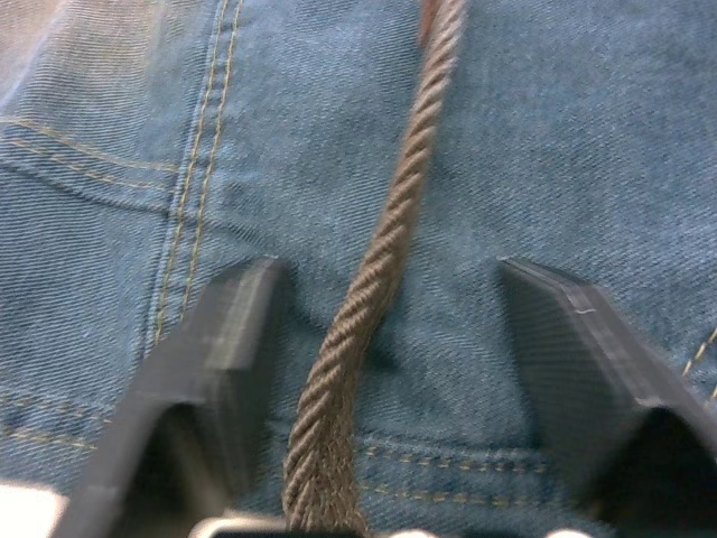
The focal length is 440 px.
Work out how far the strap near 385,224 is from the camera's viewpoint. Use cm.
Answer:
Around 9.5 cm
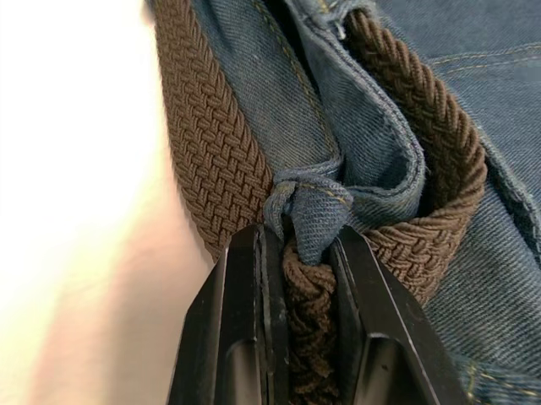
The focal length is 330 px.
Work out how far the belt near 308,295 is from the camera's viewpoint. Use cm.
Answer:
Around 6.8 cm
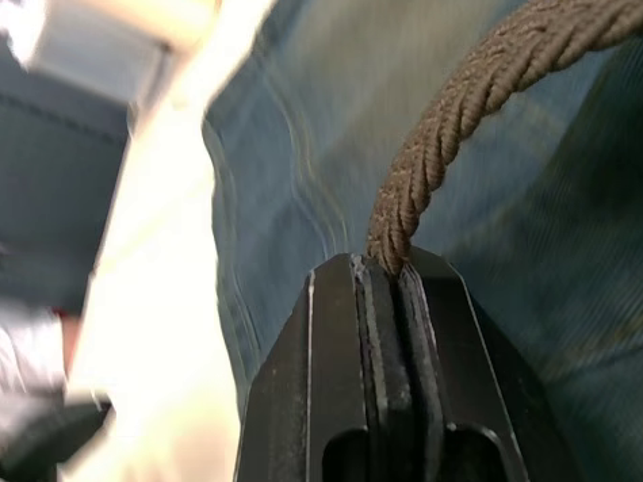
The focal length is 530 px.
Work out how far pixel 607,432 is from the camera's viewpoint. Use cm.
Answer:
Around 8.8 cm
